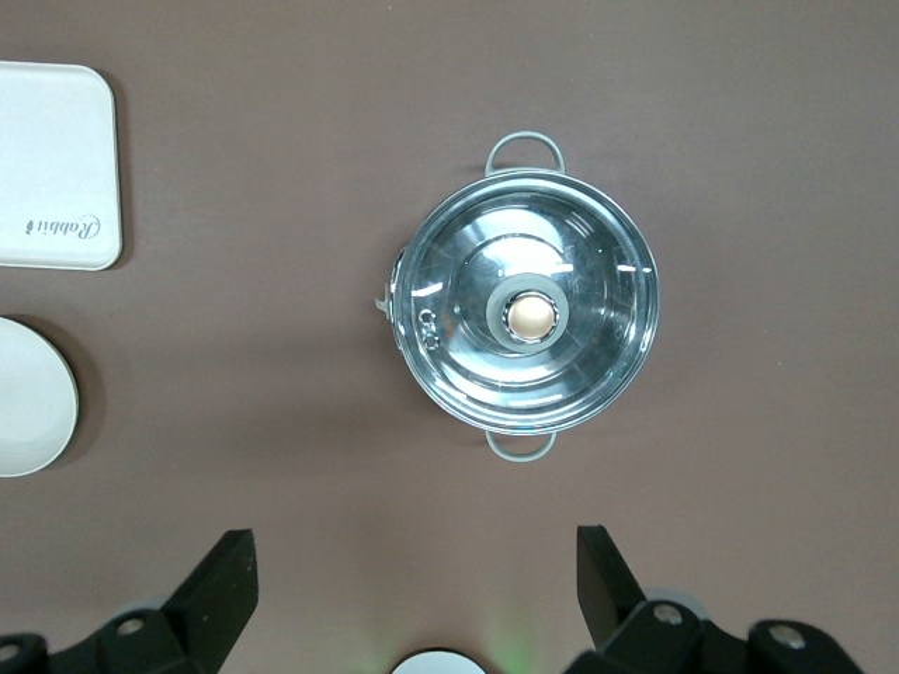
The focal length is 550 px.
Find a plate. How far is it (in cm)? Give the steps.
Pixel: (38, 392)
Edges: (38, 334), (38, 469)
Size in pixels = 469 - 334 = 135 px
Real size ≈ 16.6 cm
Depth = focal length × real size / size in pixels = 550 × 16.6 / 135 = 67.6 cm
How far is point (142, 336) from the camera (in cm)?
64.3
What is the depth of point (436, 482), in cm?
66.4
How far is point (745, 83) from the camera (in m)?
0.566
